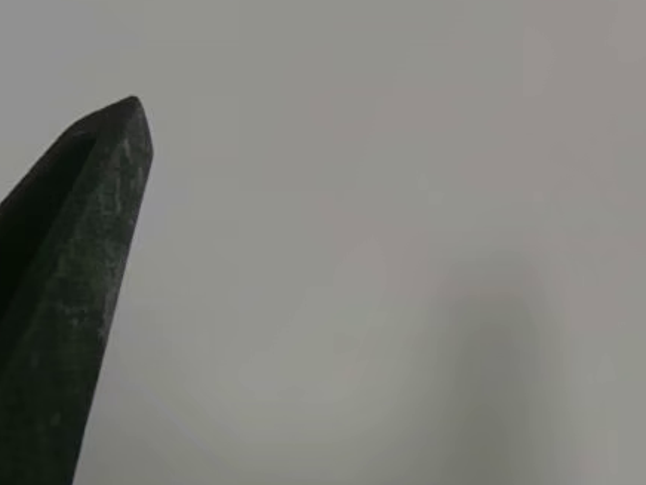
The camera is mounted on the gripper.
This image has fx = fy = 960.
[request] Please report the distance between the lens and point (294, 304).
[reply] 23.5 centimetres
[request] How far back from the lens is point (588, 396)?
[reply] 21.0 centimetres
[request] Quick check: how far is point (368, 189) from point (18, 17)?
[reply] 12.6 centimetres
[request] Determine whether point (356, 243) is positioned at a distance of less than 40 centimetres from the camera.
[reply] Yep
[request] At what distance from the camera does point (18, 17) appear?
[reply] 29.2 centimetres
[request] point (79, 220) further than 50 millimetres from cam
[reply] Yep
